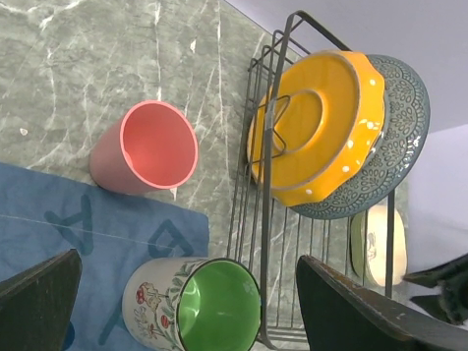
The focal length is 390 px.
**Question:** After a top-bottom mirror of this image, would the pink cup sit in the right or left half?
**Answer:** left

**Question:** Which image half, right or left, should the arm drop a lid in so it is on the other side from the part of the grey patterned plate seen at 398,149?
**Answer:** left

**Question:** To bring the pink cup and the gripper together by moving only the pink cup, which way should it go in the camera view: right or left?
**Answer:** right

